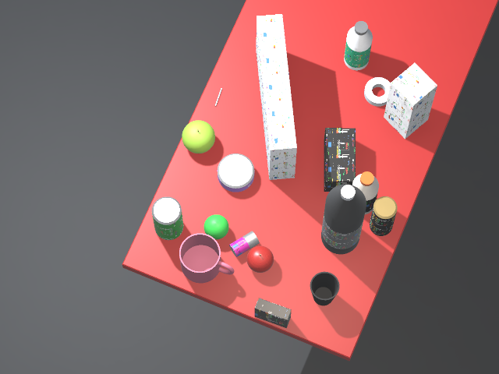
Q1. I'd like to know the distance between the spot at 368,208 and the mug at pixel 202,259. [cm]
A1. 39 cm.

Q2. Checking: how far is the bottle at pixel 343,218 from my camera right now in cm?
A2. 352 cm.

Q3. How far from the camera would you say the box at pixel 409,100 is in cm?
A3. 364 cm.

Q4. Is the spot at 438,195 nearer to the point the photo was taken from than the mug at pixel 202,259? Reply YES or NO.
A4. NO.

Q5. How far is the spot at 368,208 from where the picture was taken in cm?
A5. 374 cm.

